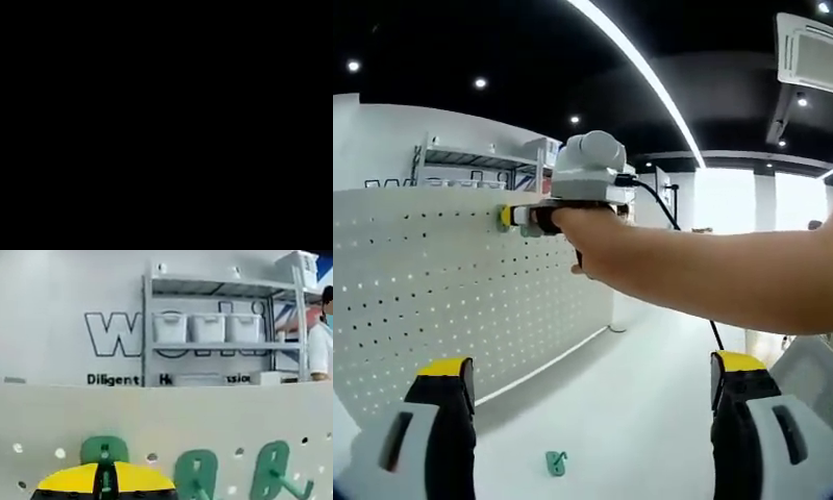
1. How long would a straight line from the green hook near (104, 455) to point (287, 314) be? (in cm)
311 centimeters
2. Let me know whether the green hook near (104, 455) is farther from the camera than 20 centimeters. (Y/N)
N
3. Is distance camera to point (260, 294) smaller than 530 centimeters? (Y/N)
Y
